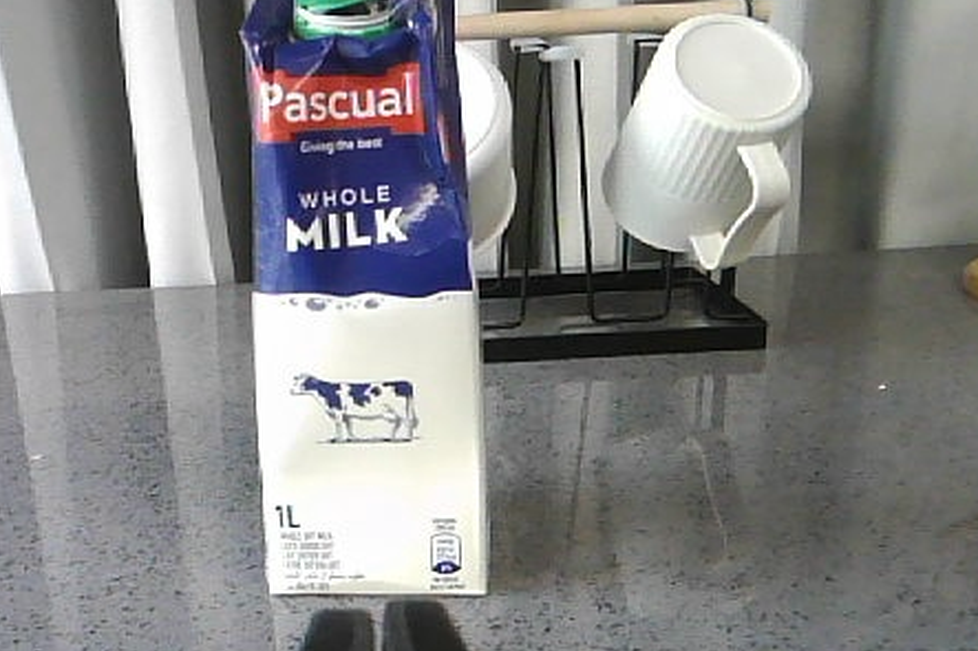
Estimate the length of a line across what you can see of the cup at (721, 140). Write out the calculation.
Real size ≈ 8.1 cm
Opposite edges: (635, 103), (787, 168)
Apparent size = √((787 − 635)² + (168 − 103)²) = 165 px
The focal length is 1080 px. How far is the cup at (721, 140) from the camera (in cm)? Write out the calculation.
Depth = focal length × real size ÷ apparent size = 1080 × 8.1 ÷ 165 = 53.0 cm
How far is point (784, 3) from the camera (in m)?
0.70
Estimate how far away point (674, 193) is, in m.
0.55
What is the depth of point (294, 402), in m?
0.33
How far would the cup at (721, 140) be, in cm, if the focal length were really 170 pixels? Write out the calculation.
Depth = focal length × real size ÷ apparent size = 170 × 8.1 ÷ 165 = 8.3 cm
